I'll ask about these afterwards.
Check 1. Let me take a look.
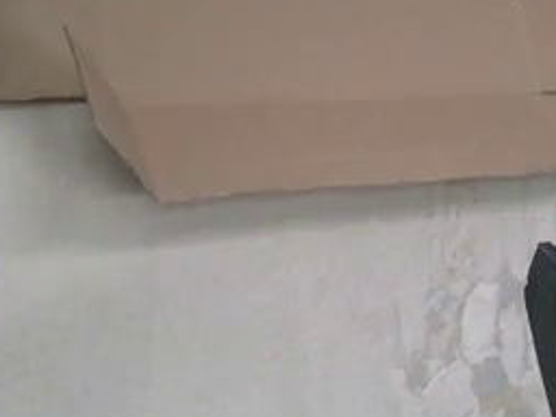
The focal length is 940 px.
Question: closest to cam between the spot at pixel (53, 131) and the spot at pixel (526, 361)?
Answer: the spot at pixel (53, 131)

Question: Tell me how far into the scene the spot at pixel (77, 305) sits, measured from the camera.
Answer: 39 cm

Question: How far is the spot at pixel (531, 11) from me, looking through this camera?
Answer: 55 cm

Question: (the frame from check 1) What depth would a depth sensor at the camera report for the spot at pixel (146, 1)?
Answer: 43 cm

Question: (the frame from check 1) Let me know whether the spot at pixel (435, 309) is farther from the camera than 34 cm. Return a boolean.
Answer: true

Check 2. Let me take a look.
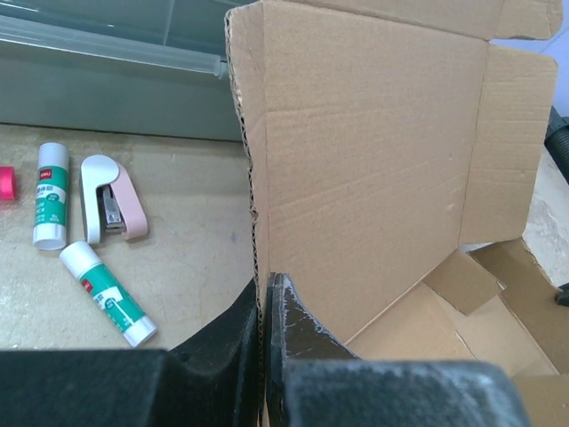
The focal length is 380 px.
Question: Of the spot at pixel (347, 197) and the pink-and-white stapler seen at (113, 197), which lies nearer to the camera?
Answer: the spot at pixel (347, 197)

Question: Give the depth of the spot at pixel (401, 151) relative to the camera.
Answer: 23 cm

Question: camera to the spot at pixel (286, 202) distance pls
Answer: 16 cm

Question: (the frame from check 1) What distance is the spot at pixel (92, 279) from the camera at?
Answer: 39 cm

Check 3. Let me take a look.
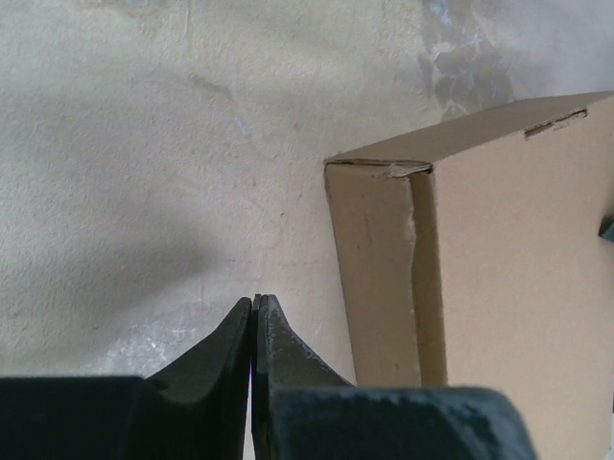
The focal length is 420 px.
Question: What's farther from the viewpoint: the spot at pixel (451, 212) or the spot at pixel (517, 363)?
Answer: the spot at pixel (517, 363)

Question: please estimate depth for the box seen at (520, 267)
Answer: 20 cm

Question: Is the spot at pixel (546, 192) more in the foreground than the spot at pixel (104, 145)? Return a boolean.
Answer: false

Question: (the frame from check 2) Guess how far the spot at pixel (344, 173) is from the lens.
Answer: 19 cm

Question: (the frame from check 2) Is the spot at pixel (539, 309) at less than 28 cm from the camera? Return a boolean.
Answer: false

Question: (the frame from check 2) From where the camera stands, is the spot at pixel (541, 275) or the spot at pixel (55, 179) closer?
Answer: the spot at pixel (55, 179)

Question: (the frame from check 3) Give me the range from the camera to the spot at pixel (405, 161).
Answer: 16 cm

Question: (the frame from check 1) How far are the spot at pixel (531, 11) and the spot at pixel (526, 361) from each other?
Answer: 21 cm

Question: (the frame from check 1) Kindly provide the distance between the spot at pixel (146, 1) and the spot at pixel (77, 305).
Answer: 14 cm

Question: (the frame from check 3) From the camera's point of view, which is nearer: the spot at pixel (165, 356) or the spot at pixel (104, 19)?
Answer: the spot at pixel (104, 19)

